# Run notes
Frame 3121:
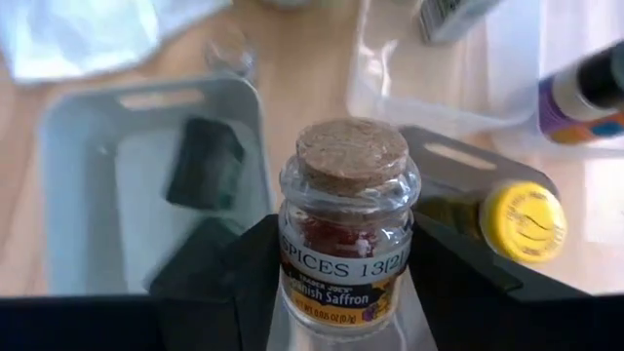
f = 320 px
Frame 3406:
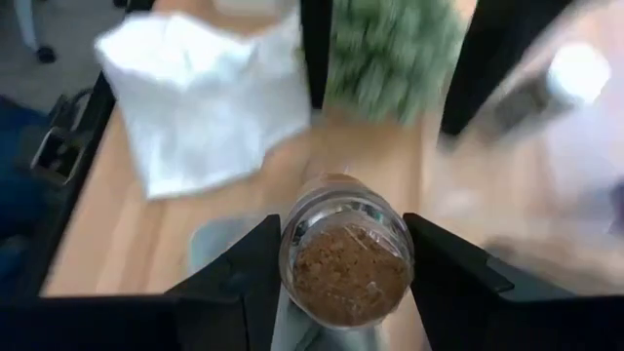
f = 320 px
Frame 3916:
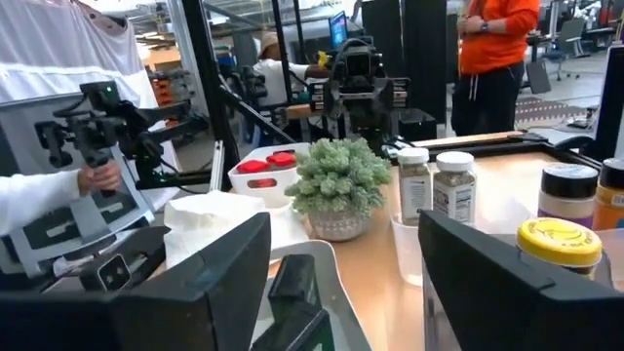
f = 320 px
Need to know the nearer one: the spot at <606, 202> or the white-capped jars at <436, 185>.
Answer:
spot at <606, 202>
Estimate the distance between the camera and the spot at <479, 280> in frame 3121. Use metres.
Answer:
0.065
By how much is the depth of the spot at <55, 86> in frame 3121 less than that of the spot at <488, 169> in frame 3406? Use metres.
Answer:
0.074
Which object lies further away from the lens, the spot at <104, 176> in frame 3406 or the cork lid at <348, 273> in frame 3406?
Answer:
spot at <104, 176> in frame 3406
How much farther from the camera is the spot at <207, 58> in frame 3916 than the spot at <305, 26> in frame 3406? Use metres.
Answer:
0.609
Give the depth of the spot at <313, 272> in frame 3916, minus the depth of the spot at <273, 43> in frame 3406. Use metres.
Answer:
-0.093
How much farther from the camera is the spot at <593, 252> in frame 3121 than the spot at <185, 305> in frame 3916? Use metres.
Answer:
0.260
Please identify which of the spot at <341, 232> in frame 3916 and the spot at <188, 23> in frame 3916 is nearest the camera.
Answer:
spot at <341, 232> in frame 3916
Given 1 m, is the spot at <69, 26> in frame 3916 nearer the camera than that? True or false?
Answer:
False
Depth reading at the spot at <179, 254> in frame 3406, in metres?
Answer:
0.315
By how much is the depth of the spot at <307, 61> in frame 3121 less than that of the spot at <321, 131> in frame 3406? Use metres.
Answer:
0.053
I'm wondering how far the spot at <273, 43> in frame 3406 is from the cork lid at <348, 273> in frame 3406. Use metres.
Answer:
0.352
